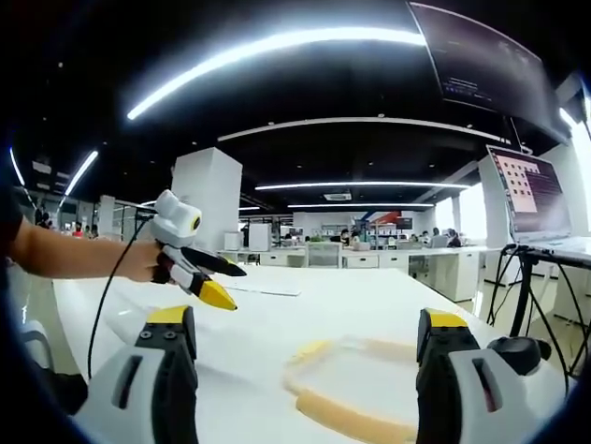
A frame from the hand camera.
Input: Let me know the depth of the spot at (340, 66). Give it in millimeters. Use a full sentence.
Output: In this image, the depth of the spot at (340, 66) is roughly 1699 mm.
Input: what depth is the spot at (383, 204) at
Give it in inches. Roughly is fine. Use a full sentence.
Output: From where the picture was taken, the spot at (383, 204) is about 200 in away.
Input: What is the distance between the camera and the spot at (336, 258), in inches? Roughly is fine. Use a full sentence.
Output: The distance between the lens and the spot at (336, 258) is 91 in.
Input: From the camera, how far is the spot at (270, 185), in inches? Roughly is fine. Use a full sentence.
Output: The distance between the lens and the spot at (270, 185) is 211 in.
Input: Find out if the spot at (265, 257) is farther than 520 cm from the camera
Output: no
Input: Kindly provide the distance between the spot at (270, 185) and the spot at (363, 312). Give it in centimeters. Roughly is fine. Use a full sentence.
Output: The vector from the spot at (270, 185) to the spot at (363, 312) has a length of 516 cm.
